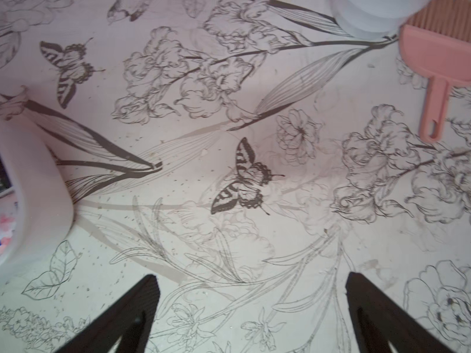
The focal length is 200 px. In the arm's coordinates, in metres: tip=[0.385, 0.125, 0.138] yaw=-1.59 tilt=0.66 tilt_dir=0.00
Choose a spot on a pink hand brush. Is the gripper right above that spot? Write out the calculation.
Pink hand brush: pixel (450, 36)
Spot straight below the gripper: (254, 246)
Error right in the picture ≈ 0.247 m
Error up in the picture ≈ 0.244 m
Picture right, in the arm's axes = (cos(yaw), sin(yaw)) = (cos(-1.59), sin(-1.59)) = (-0.019, -1.000)
Picture up, in the arm's axes = (-sin(yaw), cos(yaw)) = (1.000, -0.019)
Move = error right × picture right + error up × picture up = 0.247 × (-0.019, -1.000) + 0.244 × (1.000, -0.019) = (0.239, -0.252) m
New position = tip + move = (0.385, 0.125) + (0.239, -0.252) = (0.624, -0.127) m
Distance to move = √(0.239² + (-0.252)²) = 0.347 m
Lined up (within 0.02 m)? 0.347 ≥ 0.02, so no
